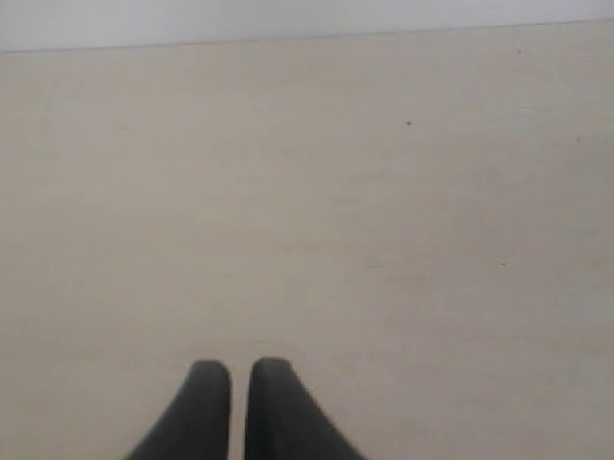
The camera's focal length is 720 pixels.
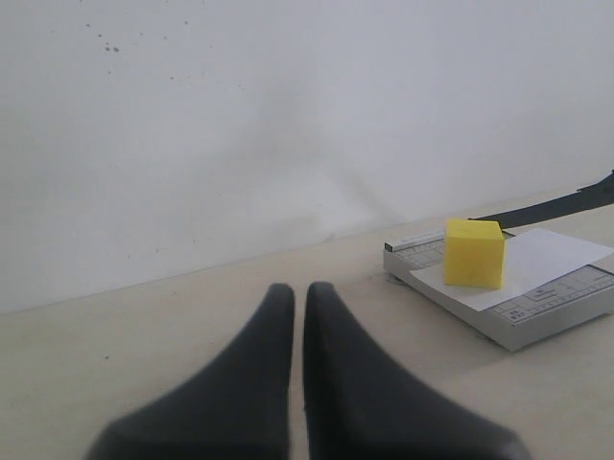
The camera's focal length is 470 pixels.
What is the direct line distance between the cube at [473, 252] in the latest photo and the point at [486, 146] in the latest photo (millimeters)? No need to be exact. About 384 mm apart.
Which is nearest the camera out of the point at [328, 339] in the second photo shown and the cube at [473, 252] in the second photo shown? The point at [328, 339] in the second photo shown is the nearer one.
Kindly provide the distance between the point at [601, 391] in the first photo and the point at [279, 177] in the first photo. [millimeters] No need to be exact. I get 235 mm.
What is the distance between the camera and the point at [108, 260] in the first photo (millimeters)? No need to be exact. It's 416 mm away.
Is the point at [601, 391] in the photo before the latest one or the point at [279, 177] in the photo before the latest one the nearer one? Looks like the point at [601, 391] in the photo before the latest one.
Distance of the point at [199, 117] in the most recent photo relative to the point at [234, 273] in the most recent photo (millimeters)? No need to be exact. About 234 mm apart.
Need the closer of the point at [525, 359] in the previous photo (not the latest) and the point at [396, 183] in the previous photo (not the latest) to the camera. That's the point at [525, 359] in the previous photo (not the latest).
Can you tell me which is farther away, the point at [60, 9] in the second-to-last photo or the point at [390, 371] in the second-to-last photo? The point at [60, 9] in the second-to-last photo is farther.
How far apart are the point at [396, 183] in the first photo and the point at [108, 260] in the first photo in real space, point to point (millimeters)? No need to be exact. I get 180 mm.
